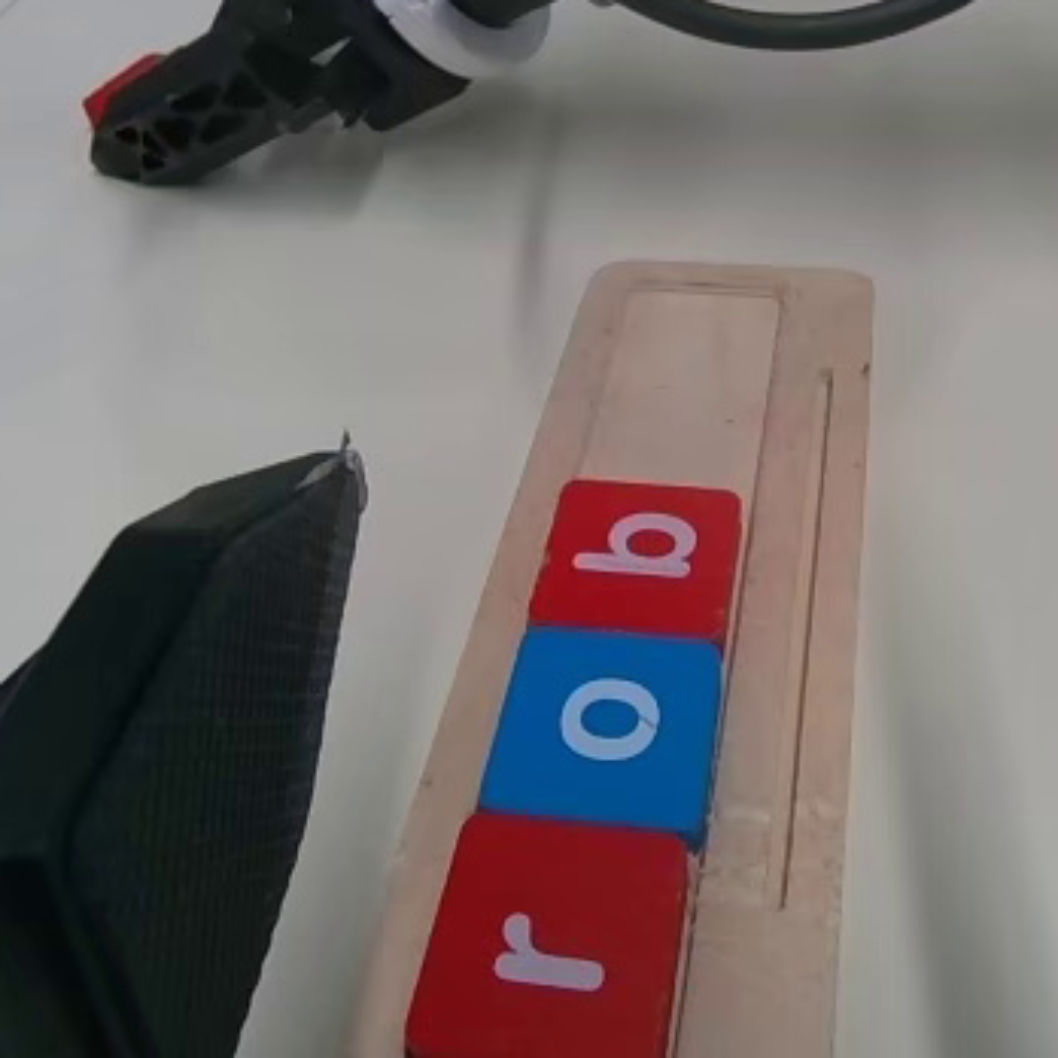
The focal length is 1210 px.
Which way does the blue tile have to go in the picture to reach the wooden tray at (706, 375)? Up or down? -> up
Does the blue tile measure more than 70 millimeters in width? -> No
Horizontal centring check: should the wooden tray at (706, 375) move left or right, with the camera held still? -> left
